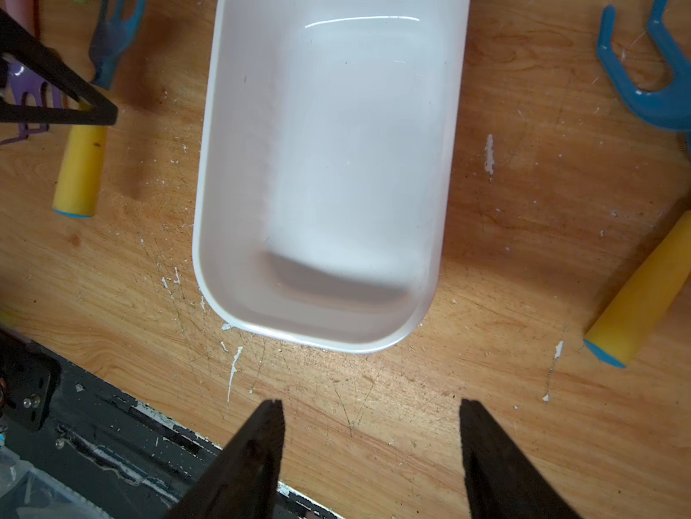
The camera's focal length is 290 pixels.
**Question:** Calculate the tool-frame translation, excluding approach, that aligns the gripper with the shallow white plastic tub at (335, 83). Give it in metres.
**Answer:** 0.037 m left and 0.098 m up

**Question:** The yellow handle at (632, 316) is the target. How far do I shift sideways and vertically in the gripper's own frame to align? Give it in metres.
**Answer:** 0.159 m right and 0.026 m down

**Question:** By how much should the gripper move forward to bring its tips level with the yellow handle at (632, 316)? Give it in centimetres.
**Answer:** 8.5 cm

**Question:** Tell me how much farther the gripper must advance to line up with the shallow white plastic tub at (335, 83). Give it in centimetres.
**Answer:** 21.5 cm

